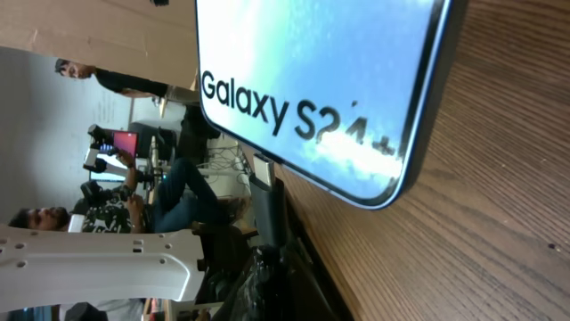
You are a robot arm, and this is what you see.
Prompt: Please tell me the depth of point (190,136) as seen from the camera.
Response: 3.46 m

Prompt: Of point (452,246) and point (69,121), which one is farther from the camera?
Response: point (69,121)

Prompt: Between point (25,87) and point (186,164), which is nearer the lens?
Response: point (186,164)

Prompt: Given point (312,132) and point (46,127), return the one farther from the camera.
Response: point (46,127)

